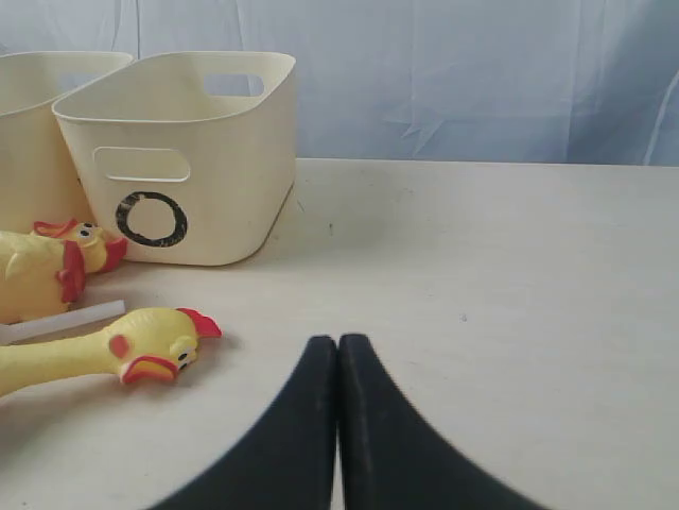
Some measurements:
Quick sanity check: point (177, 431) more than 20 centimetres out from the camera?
yep
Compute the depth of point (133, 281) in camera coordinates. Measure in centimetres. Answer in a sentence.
Point (133, 281) is at a depth of 47.4 centimetres.
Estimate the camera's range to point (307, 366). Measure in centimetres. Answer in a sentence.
Measured from the camera, point (307, 366) is 10.0 centimetres away.
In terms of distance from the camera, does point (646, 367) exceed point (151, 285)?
nope
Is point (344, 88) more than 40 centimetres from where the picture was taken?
yep
